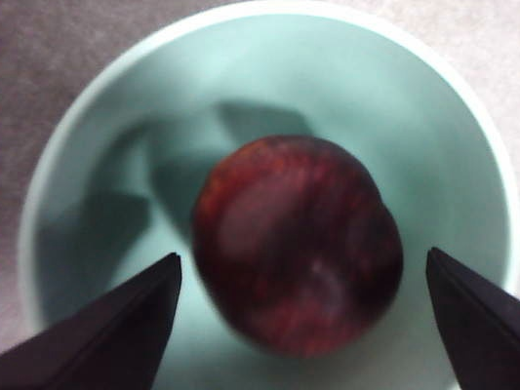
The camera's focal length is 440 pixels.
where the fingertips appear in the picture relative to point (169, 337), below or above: Above.
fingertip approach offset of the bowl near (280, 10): 0.2 inches.
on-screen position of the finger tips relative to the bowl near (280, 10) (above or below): Below.
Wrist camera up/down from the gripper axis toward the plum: Up.
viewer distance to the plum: 4.1 inches.
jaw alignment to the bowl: 0.3 inches to the left, then 2.6 inches up.
